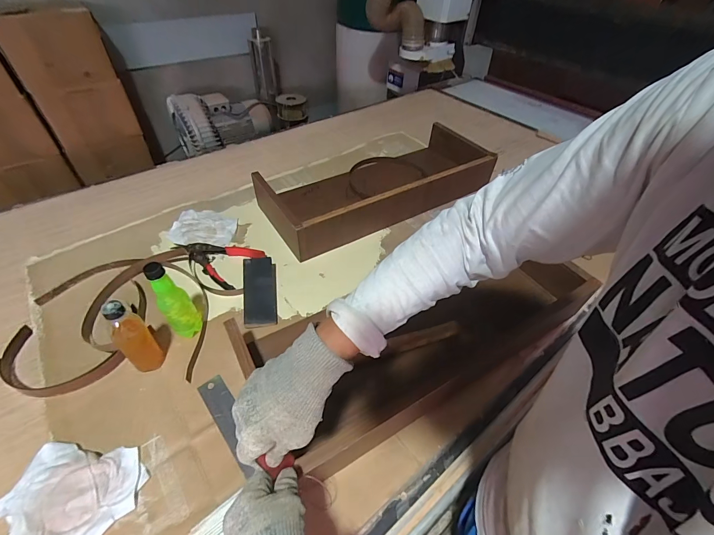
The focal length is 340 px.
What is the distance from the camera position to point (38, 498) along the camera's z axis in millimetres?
491

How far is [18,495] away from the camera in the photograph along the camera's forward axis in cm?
49.6

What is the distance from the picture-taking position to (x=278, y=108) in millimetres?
1945

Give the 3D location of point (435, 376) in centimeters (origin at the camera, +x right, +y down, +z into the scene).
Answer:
(15.5, 21.5, 66.0)

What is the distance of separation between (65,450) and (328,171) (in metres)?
0.944

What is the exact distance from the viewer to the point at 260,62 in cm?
199.5

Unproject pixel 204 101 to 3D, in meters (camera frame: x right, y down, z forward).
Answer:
(-0.815, -0.888, 1.796)

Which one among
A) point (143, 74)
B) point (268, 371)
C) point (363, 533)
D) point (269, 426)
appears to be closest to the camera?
point (269, 426)

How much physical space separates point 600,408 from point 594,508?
70 millimetres

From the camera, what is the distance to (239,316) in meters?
0.754

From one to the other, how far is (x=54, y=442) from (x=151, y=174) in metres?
0.845

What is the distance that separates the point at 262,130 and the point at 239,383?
1.674 metres

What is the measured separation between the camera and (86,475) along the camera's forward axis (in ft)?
1.672

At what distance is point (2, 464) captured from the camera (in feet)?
1.769

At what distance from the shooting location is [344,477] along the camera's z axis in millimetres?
544

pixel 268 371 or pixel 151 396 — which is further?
pixel 151 396

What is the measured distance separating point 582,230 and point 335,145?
1.099 m

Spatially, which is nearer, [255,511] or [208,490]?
[255,511]

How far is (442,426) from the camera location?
60.5 centimetres

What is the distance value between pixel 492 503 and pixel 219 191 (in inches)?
41.40

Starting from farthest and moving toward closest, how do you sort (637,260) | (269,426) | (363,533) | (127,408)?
1. (127,408)
2. (363,533)
3. (269,426)
4. (637,260)

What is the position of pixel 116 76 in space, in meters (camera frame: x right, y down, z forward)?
(-1.070, -0.853, 1.497)

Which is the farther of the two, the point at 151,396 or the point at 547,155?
the point at 151,396
